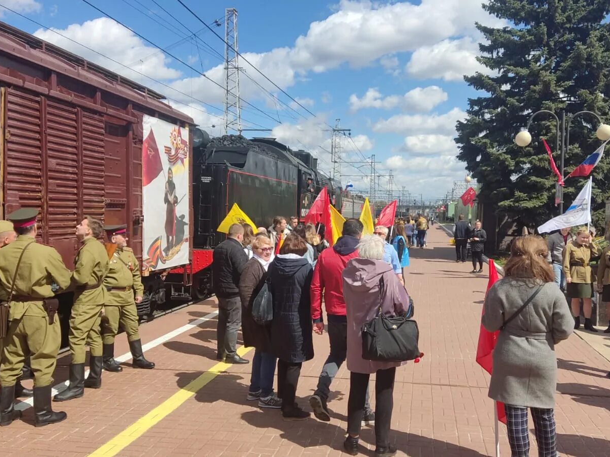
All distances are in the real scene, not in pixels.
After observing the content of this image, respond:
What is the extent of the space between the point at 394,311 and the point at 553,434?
49.9 inches

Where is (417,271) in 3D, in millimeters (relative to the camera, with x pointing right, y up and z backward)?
(3485, -1341, -16843)

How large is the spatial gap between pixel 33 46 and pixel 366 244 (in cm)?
494

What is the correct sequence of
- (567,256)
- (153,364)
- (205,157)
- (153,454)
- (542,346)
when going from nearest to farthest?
(542,346) < (153,454) < (153,364) < (567,256) < (205,157)

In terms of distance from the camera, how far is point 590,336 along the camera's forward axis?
814 cm

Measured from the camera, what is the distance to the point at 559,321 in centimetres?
325

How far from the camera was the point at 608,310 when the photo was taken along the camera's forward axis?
8.18 m

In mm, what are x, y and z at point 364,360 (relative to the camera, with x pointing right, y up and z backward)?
(429, -952, -3916)

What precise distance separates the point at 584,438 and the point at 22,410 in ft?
15.6

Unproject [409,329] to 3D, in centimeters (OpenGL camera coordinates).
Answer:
(73, -71, -383)

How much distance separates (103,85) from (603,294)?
24.6ft

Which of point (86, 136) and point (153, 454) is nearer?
point (153, 454)

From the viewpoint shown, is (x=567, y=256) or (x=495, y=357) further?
(x=567, y=256)

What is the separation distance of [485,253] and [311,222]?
14.5 m

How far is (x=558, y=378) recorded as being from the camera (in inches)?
233

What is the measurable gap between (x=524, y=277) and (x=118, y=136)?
18.3 feet

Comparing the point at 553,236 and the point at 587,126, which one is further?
the point at 587,126

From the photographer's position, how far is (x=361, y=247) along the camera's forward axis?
3.97 meters

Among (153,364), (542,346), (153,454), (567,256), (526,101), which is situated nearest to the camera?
(542,346)

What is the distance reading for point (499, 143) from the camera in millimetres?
20943

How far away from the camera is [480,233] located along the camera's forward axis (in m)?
15.9

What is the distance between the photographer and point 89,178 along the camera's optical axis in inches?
256

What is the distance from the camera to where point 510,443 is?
3.46 metres
